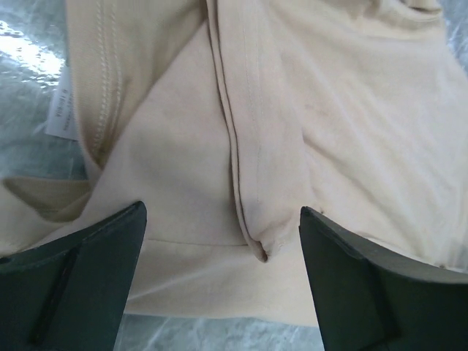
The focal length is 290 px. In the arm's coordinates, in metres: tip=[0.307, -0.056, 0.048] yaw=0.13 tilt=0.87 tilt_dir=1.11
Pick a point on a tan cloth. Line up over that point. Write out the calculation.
Tan cloth: pixel (281, 106)
Spot straight below the gripper: (196, 198)
Gap right in the image ≈ 0.062 m
Gap up in the image ≈ 0.056 m
Image right, in the arm's axes = (cos(yaw), sin(yaw)) = (cos(0.13), sin(0.13)) = (0.992, 0.130)
Image up, in the arm's axes = (-sin(yaw), cos(yaw)) = (-0.130, 0.992)
Move = gap right × image right + gap up × image up = 0.062 × (0.992, 0.130) + 0.056 × (-0.130, 0.992) = (0.054, 0.064) m
New position = tip + move = (0.307, -0.056) + (0.054, 0.064) = (0.361, 0.008) m
Length of the move = √(0.054² + 0.064²) = 0.084 m
Lined up to begin with (within 0.02 m)? 0.084 ≥ 0.02, so no
